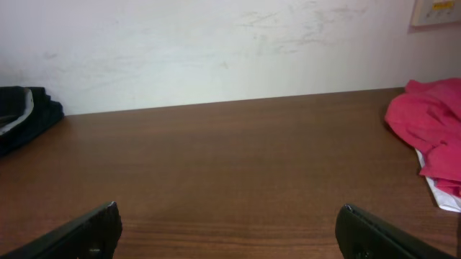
the white cloth at 449,201 distance (gripper tips)	0.322 meters.
